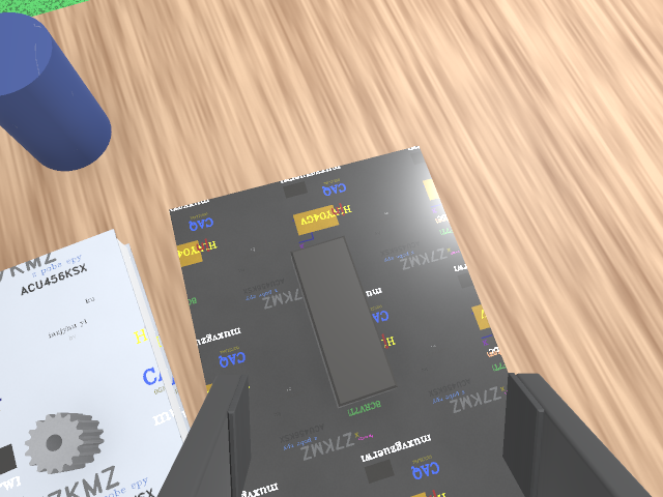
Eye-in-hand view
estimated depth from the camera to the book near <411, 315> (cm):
26
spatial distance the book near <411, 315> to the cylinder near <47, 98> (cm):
20
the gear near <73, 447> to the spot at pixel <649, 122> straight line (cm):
34
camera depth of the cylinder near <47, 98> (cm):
24
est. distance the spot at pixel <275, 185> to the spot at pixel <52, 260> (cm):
12
